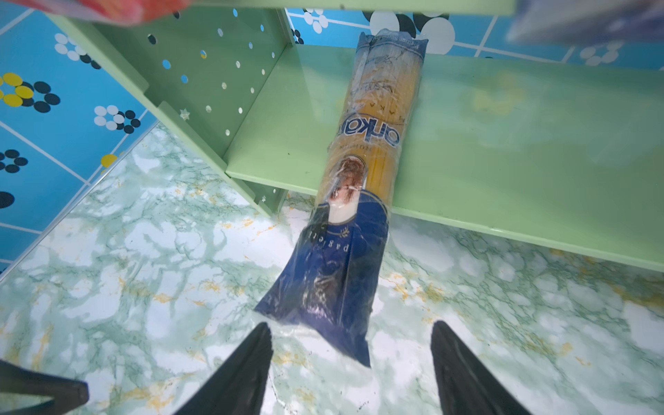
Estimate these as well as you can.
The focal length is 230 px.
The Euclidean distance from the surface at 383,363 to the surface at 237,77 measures 13.3 in.
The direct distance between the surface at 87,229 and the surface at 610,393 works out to 27.7 in.
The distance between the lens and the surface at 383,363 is 10.1 in.
